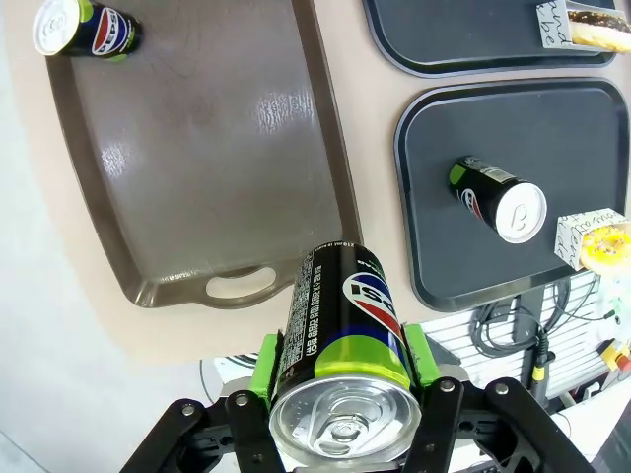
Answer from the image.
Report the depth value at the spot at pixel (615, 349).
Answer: 69.0 cm
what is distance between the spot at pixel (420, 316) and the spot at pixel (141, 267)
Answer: 35.3 cm
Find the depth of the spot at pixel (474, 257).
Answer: 40.5 cm
